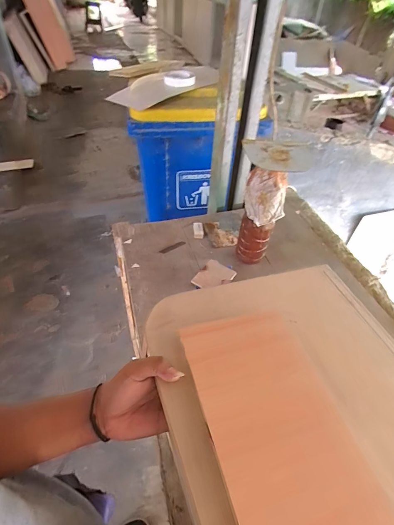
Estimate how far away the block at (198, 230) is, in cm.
95.6
